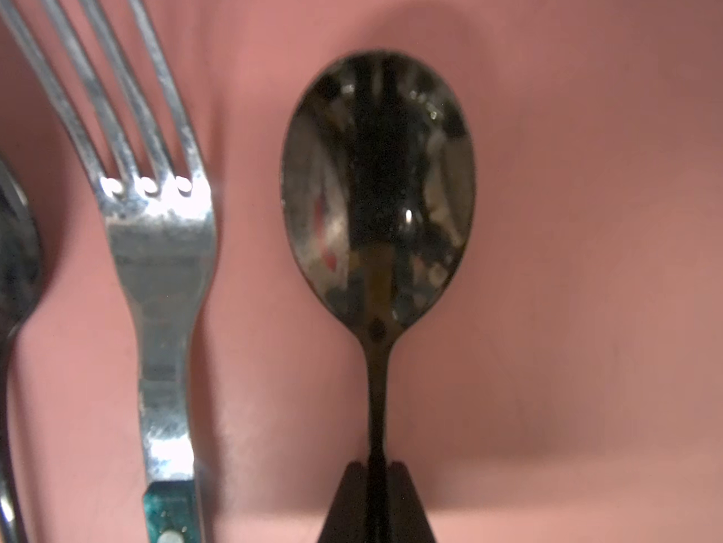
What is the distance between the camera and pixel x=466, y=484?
Depth: 4.0 inches.

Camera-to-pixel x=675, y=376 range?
Roughly 3.8 inches from the viewpoint.

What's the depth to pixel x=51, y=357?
The camera is 3.7 inches from pixel x=51, y=357.

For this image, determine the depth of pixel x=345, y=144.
2.8 inches or so.

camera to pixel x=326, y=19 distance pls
Maybe 3.2 inches.

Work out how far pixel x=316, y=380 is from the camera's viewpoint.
3.8 inches, roughly.

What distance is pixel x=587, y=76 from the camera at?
Roughly 3.3 inches.

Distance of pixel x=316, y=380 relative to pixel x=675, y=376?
Approximately 3.7 inches.

